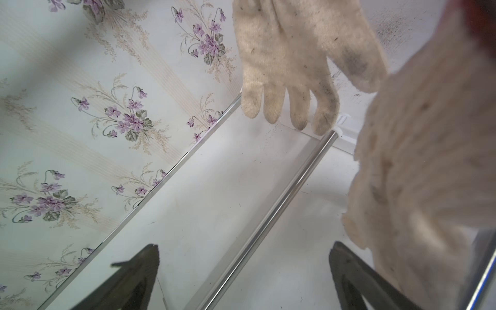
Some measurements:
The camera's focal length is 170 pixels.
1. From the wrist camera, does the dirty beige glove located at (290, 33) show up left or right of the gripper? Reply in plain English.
To reach the dirty beige glove located at (290, 33), the hand has to go right.
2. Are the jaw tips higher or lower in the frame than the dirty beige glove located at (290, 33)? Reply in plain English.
In the frame, the jaw tips appear lower than the dirty beige glove located at (290, 33).
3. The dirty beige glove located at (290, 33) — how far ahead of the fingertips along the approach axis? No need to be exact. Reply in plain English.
The fingertips would come level with the dirty beige glove located at (290, 33) after a forward move of 5 in.
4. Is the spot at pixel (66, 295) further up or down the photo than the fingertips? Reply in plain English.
In the photo, the spot at pixel (66, 295) appears further down.
